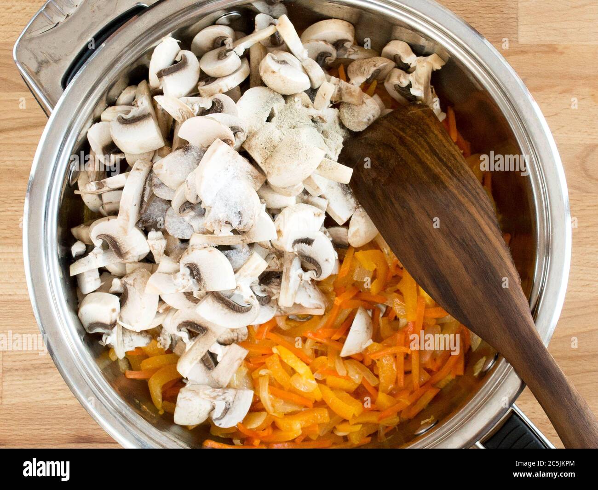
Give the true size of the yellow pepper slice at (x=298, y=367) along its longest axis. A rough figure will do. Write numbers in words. Three centimetres.
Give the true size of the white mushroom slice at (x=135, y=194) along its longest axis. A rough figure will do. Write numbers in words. Four centimetres.
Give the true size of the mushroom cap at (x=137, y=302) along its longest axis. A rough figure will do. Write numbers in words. Three centimetres.
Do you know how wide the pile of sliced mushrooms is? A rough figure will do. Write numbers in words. Sixteen centimetres.
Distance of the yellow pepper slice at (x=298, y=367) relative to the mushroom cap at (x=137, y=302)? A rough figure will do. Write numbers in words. Nine centimetres.
